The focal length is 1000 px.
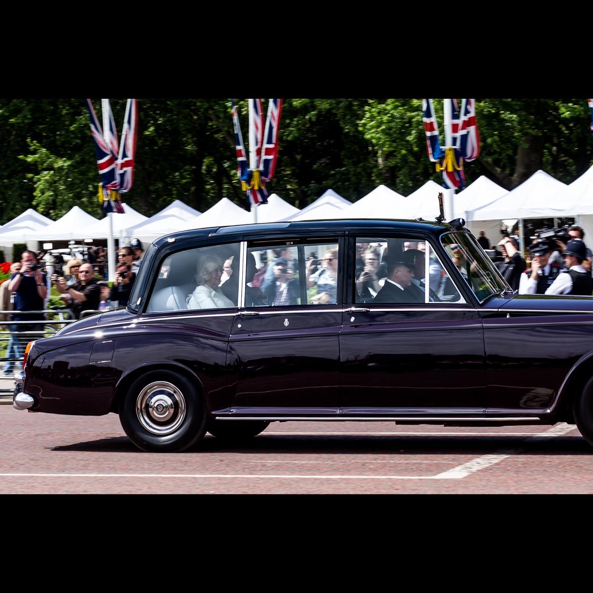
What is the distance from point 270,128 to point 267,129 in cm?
9

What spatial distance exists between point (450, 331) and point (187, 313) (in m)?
2.22

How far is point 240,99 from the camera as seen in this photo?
5359 millimetres

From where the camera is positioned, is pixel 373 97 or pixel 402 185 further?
pixel 402 185

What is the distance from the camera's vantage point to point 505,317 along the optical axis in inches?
306

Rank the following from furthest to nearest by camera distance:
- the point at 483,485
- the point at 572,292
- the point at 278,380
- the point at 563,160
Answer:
the point at 563,160
the point at 572,292
the point at 278,380
the point at 483,485

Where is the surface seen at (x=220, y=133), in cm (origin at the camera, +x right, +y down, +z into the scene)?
(-387, -829, 5062)

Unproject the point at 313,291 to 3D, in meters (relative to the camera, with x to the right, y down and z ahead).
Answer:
(0.14, -0.04, 8.16)

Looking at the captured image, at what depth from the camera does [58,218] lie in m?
50.1

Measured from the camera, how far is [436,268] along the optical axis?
800cm

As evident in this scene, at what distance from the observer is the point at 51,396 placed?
28.1ft

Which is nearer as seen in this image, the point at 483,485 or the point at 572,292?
the point at 483,485

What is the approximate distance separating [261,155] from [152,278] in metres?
15.2

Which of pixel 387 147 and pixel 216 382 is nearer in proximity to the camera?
pixel 216 382

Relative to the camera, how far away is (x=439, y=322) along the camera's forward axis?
308 inches

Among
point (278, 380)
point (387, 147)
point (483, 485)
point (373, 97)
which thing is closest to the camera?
point (373, 97)

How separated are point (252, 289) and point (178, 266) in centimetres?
73

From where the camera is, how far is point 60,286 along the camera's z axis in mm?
13156

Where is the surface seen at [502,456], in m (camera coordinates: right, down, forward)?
(1.64, 1.28, 7.95)

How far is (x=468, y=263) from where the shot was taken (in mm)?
8164

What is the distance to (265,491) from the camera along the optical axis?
669 cm

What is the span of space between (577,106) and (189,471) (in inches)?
1211

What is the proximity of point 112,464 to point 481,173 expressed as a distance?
38125 mm
